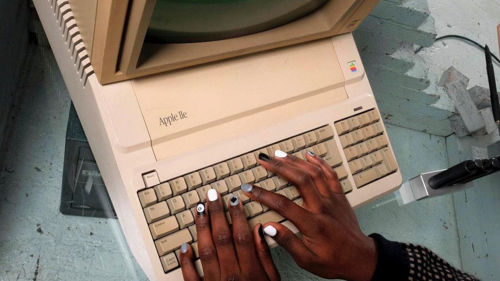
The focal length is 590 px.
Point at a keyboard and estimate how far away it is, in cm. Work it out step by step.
Location: (247, 169)
Opposite edges: (147, 221), (385, 137)
Apparent span = √((385 − 147)² + (221 − 137)²) = 252 px
Real span ≈ 33.5 cm
Depth = focal length × real span / apparent span = 590 × 33.5 / 252 = 78.4 cm
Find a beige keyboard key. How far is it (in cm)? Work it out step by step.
Location: (172, 241)
Opposite edges: (156, 249), (190, 233)
Apparent span = √((190 − 156)² + (249 − 233)²) = 38 px
Real span ≈ 4.6 cm
Depth = focal length × real span / apparent span = 590 × 4.6 / 38 = 71.4 cm
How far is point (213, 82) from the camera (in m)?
0.79
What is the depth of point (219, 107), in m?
0.79
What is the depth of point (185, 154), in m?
0.76
